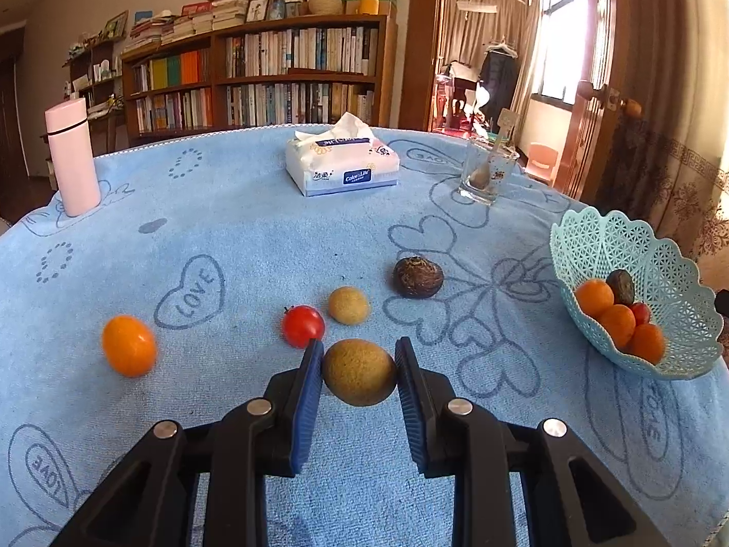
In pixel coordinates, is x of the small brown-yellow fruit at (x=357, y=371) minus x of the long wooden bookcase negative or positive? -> Positive.
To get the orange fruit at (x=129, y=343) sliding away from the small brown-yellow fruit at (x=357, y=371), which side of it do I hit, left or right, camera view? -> Right.
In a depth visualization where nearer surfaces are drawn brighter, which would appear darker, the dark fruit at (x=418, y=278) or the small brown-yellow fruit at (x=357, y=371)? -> The dark fruit.
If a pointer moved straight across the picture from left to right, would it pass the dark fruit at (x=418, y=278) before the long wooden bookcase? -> No.
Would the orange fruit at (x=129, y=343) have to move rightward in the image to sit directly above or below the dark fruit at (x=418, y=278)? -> Yes.
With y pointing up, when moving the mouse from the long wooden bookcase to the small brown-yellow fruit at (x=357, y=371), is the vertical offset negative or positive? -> Negative.
